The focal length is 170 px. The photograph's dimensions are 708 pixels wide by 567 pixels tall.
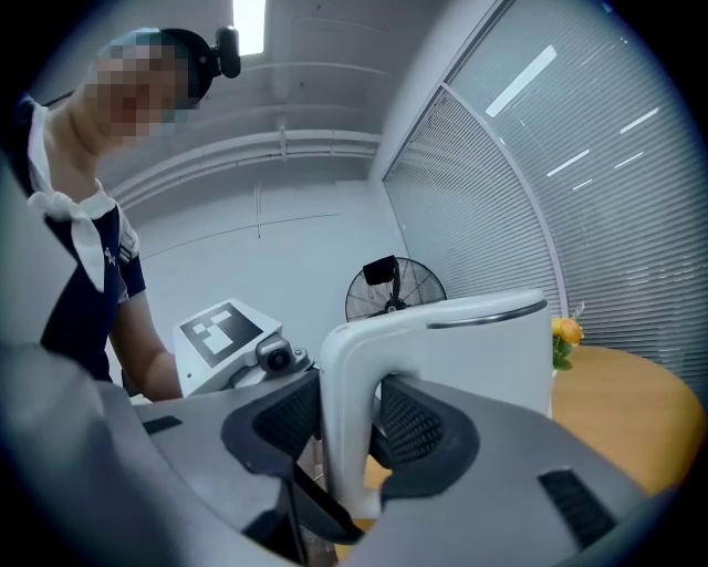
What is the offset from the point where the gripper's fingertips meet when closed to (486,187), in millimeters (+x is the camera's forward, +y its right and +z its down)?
(585, 726, -585)

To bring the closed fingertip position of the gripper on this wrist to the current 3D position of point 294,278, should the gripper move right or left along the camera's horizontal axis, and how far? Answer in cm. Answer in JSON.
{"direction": "left", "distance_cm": 51.2}

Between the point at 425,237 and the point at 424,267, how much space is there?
31.2 centimetres

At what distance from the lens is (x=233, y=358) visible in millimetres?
102

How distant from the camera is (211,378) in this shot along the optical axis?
85 mm

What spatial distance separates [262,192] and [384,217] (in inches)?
52.58

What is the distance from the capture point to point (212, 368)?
9.0cm

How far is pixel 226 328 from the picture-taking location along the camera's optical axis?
0.119 m

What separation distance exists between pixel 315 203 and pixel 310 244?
482mm

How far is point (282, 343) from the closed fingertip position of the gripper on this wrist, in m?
0.053

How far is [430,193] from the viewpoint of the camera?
107.4 centimetres

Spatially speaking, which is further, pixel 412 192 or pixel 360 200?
pixel 360 200

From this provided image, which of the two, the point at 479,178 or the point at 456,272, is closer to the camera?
the point at 479,178

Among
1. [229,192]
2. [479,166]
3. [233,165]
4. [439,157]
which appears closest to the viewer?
[479,166]

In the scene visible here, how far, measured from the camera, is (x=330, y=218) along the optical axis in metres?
1.608

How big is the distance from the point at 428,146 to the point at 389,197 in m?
0.642

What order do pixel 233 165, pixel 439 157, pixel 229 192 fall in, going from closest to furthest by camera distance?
1. pixel 439 157
2. pixel 233 165
3. pixel 229 192

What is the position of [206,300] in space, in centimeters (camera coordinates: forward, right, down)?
(120.0, -131.8, 13.6)

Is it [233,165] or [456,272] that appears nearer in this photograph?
[456,272]

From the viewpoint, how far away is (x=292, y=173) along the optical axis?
5.370 feet

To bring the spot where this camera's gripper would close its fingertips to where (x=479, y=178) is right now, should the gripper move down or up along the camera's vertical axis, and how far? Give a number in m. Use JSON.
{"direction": "up", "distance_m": 0.648}

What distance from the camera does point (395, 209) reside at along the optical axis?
1511 millimetres

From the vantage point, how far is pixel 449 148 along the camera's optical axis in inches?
31.55

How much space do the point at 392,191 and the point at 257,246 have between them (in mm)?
1388

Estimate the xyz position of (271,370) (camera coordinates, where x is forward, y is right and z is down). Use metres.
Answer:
(0.115, -0.065, 0.067)

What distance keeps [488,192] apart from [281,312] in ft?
5.437

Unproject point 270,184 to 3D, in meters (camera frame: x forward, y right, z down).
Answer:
(1.552, -0.914, -1.105)
